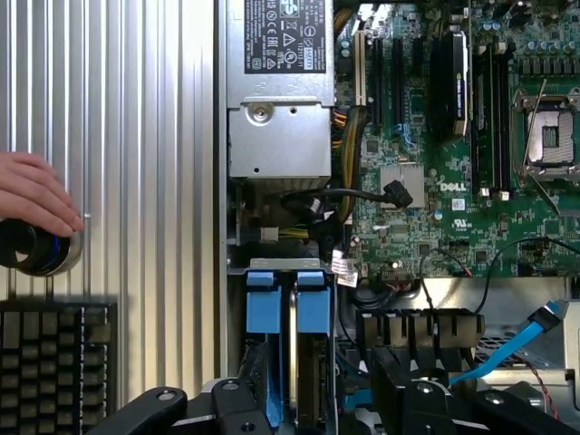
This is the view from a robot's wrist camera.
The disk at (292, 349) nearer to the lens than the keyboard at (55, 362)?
yes
